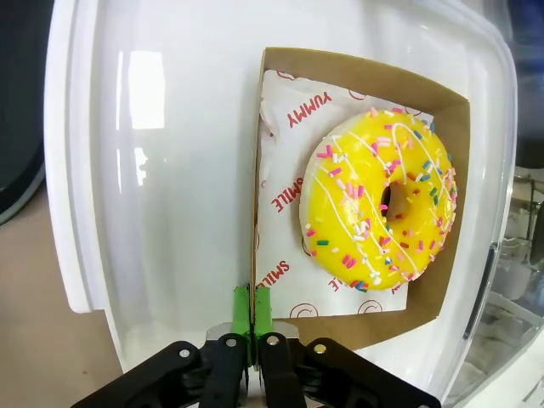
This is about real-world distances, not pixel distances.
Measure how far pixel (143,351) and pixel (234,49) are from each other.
6.1 inches
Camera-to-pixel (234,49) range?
4.8 inches
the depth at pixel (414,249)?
5.3 inches
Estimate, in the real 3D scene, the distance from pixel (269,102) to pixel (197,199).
2.1 inches
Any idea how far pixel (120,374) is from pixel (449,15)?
12.2 inches
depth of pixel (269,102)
5.2 inches
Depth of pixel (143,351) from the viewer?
5.5 inches
